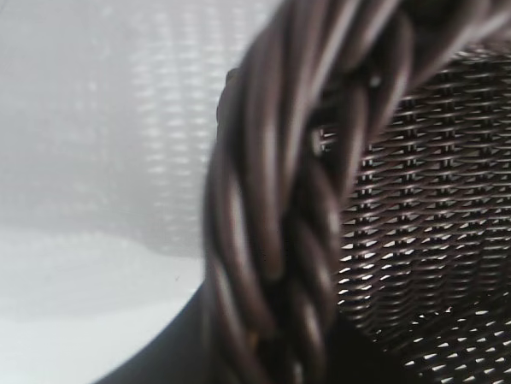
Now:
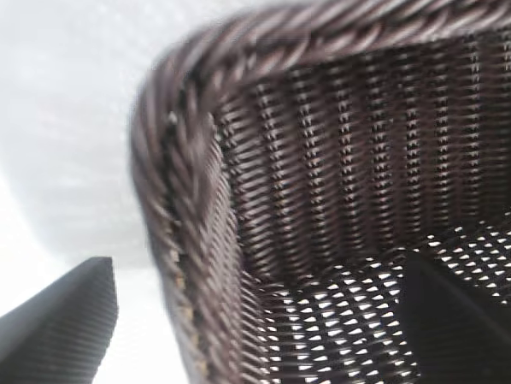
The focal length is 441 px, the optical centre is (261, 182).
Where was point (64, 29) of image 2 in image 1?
out of view
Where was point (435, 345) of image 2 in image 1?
on the gripper
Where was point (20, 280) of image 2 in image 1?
out of view
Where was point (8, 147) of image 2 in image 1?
out of view
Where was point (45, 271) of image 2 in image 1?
out of view
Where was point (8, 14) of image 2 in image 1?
out of view
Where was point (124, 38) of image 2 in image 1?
out of view
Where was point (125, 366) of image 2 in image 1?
out of view
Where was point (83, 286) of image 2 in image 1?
on the gripper
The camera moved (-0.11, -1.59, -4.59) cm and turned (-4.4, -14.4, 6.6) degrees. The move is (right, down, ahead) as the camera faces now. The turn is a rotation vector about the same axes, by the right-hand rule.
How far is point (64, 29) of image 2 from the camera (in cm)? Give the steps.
Match in image 1: out of view, so can't triangulate
Depth ≈ 20.1 cm
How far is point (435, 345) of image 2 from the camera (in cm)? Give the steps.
Match in image 1: it moves with the camera, so can't triangulate
Depth ≈ 10.5 cm
